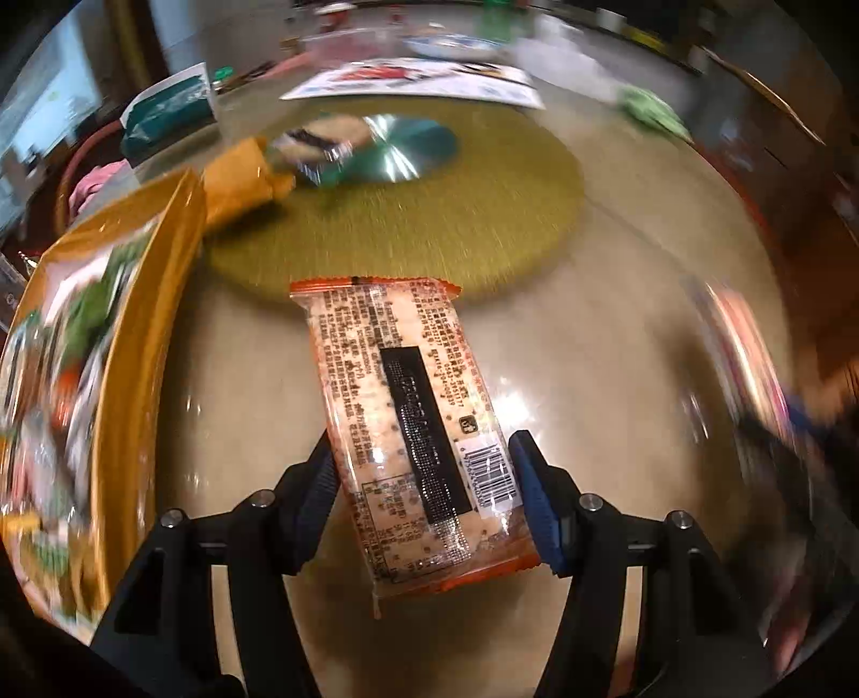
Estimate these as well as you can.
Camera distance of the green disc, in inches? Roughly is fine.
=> 9
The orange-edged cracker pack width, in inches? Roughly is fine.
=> 2
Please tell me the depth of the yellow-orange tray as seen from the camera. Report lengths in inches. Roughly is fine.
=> 5
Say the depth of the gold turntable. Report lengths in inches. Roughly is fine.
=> 7
